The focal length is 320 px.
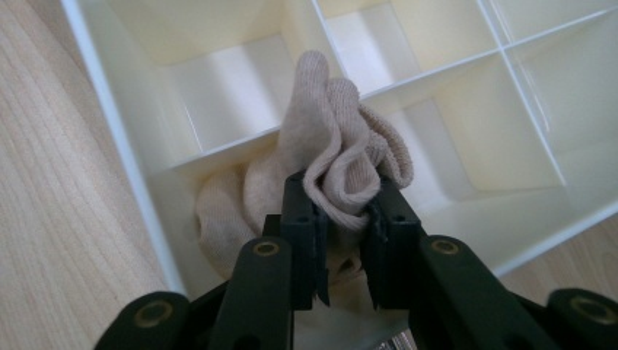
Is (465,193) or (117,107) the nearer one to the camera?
(117,107)

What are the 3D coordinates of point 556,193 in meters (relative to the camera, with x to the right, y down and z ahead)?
(0.088, 0.007, 0.112)

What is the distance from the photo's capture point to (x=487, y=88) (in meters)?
0.13

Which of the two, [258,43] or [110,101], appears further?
[258,43]

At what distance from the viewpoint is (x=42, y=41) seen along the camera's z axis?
0.14 meters

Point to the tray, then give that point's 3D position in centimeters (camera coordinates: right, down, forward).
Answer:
[110,88], at (-4.2, -1.8, 6.6)

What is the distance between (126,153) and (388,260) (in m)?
0.06

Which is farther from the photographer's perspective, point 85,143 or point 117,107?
point 85,143

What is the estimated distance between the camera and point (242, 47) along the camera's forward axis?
15.3 cm

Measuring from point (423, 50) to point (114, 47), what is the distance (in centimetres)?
13.6

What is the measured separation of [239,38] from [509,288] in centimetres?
18.2

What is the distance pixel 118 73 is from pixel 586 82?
7.75 inches

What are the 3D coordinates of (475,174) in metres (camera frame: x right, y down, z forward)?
(0.083, 0.000, 0.156)

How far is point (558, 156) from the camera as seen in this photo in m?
0.16

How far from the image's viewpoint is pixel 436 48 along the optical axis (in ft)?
0.49

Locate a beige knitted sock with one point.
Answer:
(343, 143)

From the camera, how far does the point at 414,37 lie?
0.531ft

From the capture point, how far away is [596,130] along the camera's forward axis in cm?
15.3

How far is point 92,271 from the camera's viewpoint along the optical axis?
132 mm
